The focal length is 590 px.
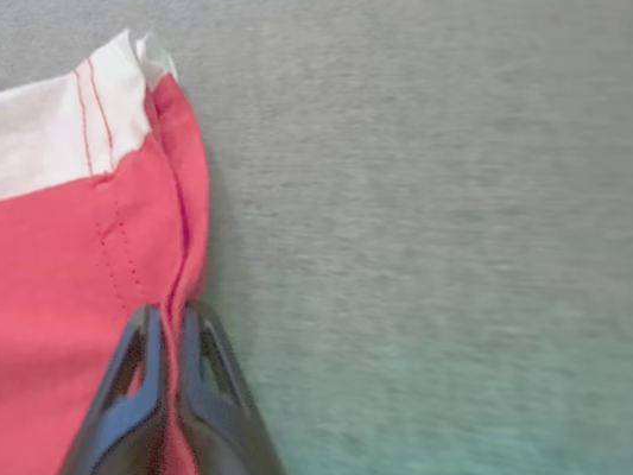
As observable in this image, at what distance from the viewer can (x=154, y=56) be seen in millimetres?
140

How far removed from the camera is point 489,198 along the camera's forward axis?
0.422 feet

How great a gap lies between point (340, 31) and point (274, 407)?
0.358 feet

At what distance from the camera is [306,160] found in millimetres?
135

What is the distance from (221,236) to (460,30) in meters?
0.088

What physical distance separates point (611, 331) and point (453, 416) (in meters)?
0.031

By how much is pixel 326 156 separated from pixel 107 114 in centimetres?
4.9

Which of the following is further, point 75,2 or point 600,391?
point 75,2

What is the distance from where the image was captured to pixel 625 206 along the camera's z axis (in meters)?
0.128

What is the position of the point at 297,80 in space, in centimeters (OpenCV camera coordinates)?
(-0.5, -4.0, 15.4)

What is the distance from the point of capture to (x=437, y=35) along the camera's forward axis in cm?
16.5

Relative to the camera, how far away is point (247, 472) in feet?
0.220

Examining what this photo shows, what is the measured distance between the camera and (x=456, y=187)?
0.131m

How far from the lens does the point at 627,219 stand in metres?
0.126

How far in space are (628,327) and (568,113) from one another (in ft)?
0.174

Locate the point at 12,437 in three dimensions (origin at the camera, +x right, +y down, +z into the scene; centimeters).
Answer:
(-4.8, 3.2, 8.4)

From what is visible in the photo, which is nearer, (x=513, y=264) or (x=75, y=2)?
(x=513, y=264)

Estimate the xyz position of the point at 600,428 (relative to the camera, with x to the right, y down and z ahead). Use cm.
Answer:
(4.3, 3.0, 10.1)

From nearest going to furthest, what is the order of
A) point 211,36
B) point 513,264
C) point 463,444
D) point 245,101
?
1. point 463,444
2. point 513,264
3. point 245,101
4. point 211,36

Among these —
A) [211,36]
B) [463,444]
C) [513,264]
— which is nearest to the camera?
[463,444]

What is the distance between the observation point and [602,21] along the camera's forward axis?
0.168 m

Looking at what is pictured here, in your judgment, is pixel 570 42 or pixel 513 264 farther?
pixel 570 42
